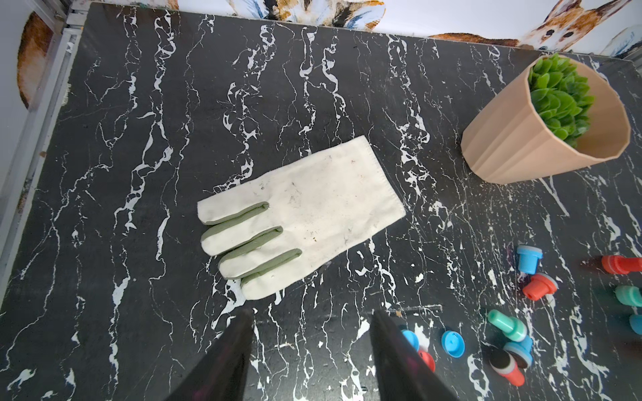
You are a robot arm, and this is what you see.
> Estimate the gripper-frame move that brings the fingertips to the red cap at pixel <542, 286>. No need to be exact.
right: 31 cm / down: 15 cm / forward: 16 cm
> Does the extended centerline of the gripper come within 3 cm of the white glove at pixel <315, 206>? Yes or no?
no
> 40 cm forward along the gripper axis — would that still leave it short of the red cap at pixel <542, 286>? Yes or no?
no
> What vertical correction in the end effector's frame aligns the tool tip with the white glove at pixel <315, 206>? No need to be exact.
down: 6 cm
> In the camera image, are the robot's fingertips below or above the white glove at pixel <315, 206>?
below
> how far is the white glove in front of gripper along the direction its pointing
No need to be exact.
20 cm
